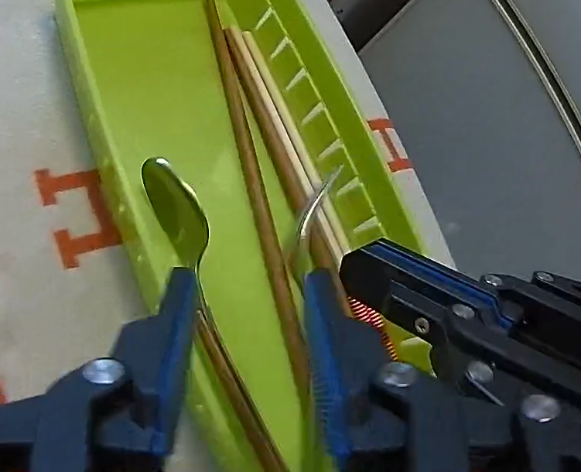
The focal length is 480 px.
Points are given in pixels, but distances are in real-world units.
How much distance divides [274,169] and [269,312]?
0.233 feet

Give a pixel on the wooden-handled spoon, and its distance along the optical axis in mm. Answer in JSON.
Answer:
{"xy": [179, 211], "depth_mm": 202}

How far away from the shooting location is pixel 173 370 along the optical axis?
8.5cm

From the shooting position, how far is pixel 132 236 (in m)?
0.174

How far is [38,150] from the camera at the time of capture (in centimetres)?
18.0

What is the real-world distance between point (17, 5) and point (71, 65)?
0.183 feet

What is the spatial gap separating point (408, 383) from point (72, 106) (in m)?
0.183

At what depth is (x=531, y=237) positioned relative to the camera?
0.557 meters

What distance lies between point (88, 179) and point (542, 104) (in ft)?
1.658

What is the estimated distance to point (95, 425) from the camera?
0.071 m

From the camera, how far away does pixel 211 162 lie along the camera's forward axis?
21.8 centimetres

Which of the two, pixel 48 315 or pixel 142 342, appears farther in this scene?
pixel 48 315

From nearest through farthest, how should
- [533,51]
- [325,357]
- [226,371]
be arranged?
[325,357] < [226,371] < [533,51]

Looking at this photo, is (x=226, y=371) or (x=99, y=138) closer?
(x=99, y=138)

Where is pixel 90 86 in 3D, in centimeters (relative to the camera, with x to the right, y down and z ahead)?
(-7.0, -5.2, 15.1)

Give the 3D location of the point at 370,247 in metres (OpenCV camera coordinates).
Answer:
(0.027, 0.004, 0.160)

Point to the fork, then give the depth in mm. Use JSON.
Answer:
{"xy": [311, 211], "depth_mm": 228}

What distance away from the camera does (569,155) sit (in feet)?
1.593

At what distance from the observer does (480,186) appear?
59.2 cm

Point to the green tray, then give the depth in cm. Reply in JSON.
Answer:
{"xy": [121, 73], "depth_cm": 20.7}
